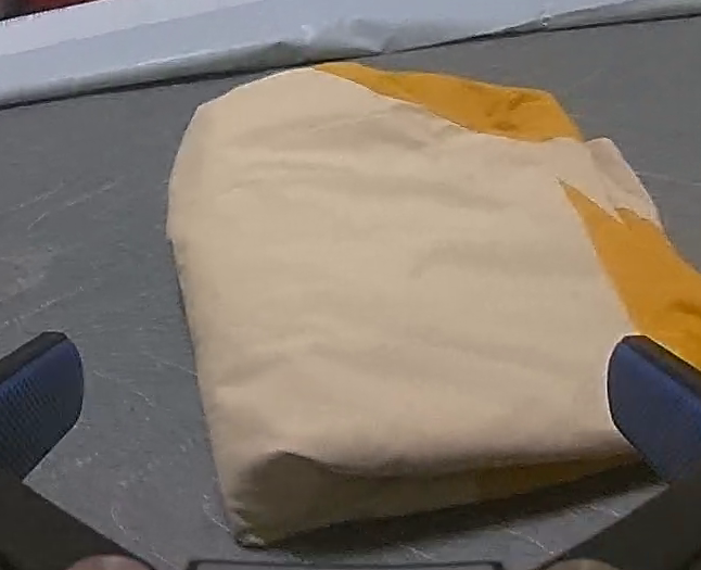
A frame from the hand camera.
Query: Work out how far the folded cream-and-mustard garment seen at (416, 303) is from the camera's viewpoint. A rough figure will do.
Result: 0.44 meters
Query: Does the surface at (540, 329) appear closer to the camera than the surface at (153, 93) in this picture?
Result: yes
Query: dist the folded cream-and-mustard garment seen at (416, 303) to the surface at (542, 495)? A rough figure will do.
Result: 0.13 meters
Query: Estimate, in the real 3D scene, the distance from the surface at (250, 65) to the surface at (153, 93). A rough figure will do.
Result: 0.12 meters
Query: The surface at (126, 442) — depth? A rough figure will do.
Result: 0.47 meters
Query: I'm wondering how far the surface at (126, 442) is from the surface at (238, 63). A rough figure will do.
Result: 0.57 meters
